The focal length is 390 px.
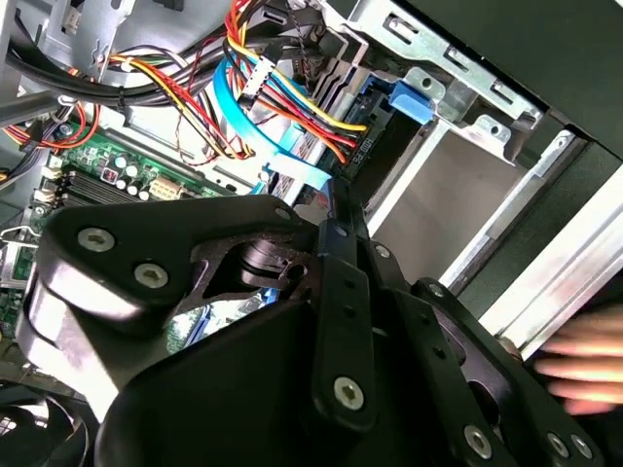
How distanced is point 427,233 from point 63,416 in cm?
33.8

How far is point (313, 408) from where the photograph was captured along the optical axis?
0.202ft

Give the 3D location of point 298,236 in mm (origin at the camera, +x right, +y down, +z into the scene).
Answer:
(-4, 2, 114)

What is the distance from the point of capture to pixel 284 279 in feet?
0.39

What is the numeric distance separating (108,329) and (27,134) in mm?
236

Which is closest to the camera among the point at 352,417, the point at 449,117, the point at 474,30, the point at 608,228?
the point at 352,417

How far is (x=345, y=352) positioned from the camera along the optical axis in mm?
73

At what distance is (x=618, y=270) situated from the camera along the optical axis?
39.9 centimetres

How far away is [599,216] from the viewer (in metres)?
0.36

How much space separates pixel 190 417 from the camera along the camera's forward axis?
0.188ft

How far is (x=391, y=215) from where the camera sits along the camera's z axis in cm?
30.7

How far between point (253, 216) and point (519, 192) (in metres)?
0.12

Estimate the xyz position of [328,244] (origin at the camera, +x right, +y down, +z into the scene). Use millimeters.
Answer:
(5, 4, 114)

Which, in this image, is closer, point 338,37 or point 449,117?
point 449,117

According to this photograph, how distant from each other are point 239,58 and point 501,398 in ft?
0.45

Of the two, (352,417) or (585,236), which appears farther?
(585,236)

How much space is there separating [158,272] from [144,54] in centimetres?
23.5

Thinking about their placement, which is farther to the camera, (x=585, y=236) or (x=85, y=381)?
(x=585, y=236)

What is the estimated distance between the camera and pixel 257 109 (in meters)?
0.29

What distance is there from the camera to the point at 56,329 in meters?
0.07

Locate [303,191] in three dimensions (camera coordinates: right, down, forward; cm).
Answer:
(-0.3, -1.8, 17.5)

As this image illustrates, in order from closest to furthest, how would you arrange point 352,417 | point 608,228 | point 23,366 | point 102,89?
1. point 352,417
2. point 102,89
3. point 23,366
4. point 608,228
